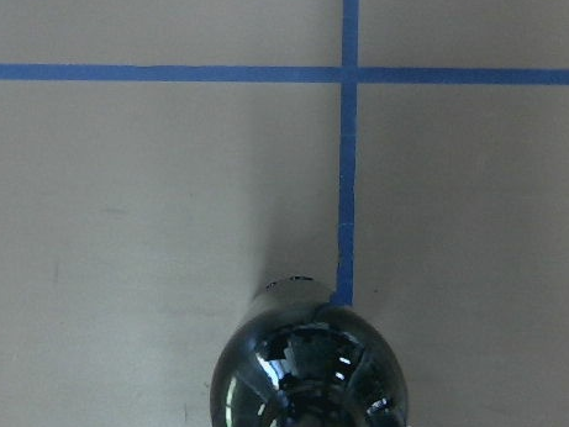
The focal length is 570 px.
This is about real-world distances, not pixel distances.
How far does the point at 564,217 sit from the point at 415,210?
0.306ft

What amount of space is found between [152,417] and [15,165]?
0.180 meters

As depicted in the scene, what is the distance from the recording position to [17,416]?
35.2 centimetres

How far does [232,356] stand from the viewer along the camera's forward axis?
0.667 ft

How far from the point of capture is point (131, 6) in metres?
0.359

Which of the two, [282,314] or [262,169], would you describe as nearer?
[282,314]

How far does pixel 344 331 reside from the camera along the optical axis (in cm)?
20.0

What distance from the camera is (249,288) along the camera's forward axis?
357 mm

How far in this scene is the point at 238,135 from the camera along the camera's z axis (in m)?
0.359

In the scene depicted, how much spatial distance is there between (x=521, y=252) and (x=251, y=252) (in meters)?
0.169

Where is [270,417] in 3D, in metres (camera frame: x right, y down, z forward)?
(-0.004, 0.060, 0.164)

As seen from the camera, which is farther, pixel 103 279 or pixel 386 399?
pixel 103 279

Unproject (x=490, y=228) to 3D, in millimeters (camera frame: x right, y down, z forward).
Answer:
(129, 10, 361)

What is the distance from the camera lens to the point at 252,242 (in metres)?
0.358

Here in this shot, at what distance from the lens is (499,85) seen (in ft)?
1.191

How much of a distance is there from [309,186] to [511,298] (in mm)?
145

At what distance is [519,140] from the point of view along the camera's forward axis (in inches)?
14.28

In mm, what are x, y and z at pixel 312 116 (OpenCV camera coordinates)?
(18, -60, 360)

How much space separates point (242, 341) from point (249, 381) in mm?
18

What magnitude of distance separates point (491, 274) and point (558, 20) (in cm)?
16.2
